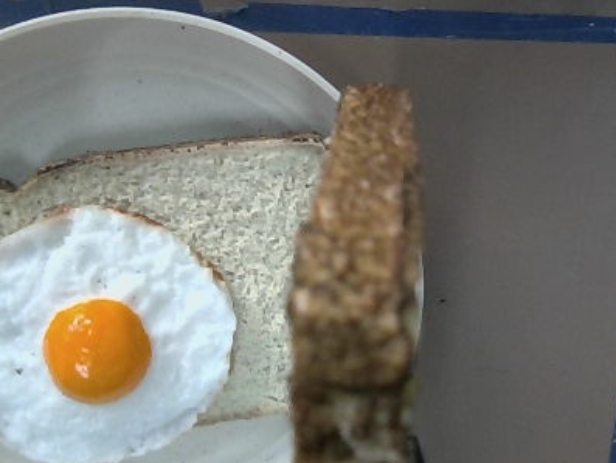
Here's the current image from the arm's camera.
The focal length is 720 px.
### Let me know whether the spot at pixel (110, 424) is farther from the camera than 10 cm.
yep

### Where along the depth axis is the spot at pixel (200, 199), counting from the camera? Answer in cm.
25 cm from the camera.

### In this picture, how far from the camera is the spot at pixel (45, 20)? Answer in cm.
Roughly 21 cm from the viewpoint.

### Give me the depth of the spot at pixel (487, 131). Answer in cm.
Approximately 28 cm.

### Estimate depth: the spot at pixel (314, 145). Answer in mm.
The spot at pixel (314, 145) sits about 245 mm away.

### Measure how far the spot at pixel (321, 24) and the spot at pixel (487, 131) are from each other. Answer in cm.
That's roughly 8 cm.

